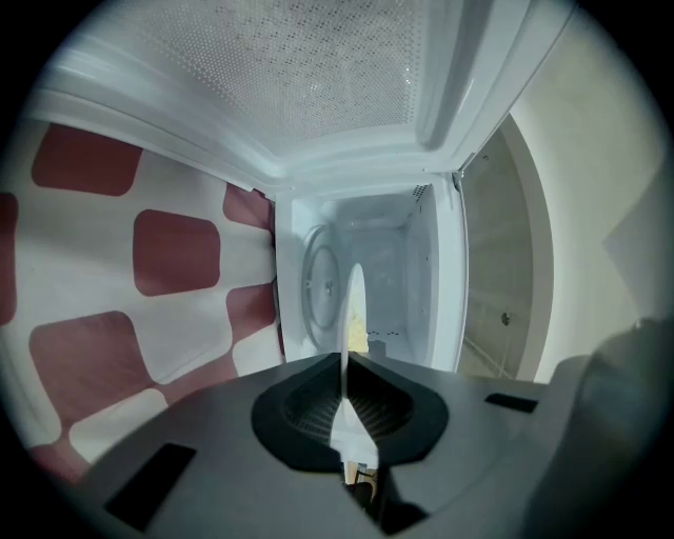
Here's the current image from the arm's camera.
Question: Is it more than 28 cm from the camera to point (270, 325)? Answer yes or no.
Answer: No

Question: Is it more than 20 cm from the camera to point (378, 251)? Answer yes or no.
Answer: Yes

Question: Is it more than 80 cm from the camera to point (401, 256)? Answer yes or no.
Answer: No

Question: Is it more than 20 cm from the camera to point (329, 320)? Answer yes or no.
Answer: Yes

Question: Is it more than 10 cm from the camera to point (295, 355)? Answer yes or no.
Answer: Yes

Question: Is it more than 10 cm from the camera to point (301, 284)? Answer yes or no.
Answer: Yes

